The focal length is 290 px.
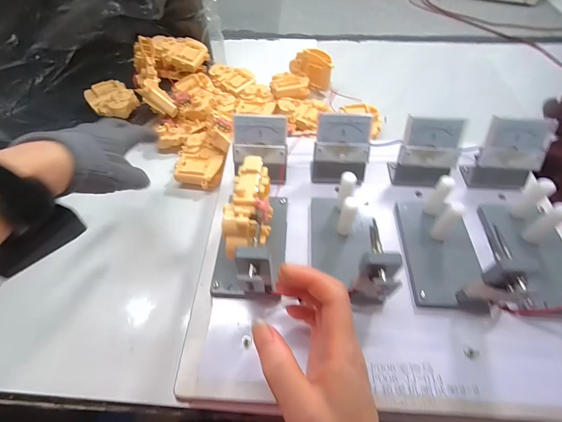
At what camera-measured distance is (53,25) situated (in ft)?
1.767

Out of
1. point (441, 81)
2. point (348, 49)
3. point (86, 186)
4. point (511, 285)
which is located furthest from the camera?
point (348, 49)

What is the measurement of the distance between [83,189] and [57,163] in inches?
1.26

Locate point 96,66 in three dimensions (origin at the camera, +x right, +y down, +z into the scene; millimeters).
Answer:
(-402, -314, 634)

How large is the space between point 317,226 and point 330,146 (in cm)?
9.7

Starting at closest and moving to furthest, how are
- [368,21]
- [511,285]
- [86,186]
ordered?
[511,285]
[86,186]
[368,21]

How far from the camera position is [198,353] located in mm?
255

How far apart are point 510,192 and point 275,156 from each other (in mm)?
288

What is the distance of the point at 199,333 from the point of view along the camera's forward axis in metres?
0.264

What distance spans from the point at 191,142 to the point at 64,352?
316 millimetres

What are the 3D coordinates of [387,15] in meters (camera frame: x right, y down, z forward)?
(0.302, -0.556, 0.827)

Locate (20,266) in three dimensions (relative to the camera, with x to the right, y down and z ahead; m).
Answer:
(-0.209, 0.045, 0.234)

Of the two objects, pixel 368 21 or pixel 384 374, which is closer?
pixel 384 374

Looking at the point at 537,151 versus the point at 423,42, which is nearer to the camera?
the point at 537,151

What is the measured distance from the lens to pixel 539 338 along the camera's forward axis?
26.1 centimetres

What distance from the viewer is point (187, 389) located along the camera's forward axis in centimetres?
23.9

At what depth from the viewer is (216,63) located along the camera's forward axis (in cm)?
60.6

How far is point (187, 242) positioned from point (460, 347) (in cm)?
32.8

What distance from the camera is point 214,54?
61.3 centimetres

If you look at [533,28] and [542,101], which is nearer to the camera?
[542,101]

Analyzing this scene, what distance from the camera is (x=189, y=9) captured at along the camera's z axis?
548 millimetres

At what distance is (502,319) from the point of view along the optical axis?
27.1cm

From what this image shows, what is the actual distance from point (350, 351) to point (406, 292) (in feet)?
0.405
